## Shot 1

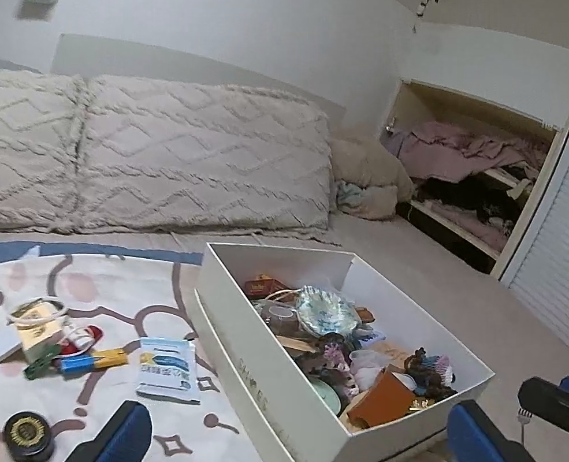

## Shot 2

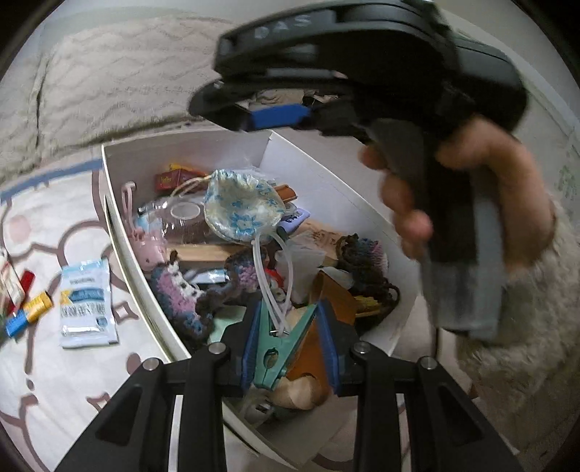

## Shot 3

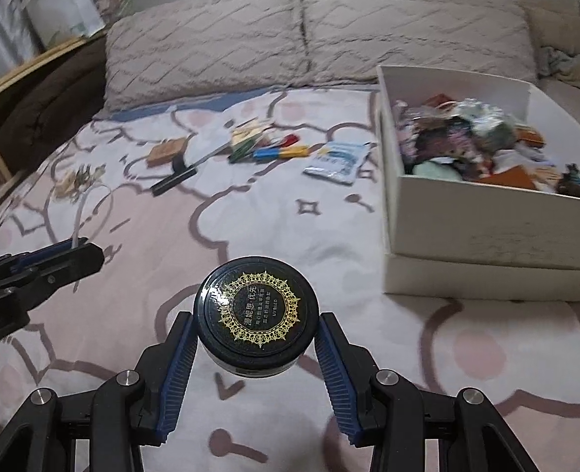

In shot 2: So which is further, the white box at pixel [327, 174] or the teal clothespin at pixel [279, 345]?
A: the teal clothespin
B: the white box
B
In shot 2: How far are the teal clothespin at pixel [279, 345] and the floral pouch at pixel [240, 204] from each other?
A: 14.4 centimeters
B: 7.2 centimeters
A
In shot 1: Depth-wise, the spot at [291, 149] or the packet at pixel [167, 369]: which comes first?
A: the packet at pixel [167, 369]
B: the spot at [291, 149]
A
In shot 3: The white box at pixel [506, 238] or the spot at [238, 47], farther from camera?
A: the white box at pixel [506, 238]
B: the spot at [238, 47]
B
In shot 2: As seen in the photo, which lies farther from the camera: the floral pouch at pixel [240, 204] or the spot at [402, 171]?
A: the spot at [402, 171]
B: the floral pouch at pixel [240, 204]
B
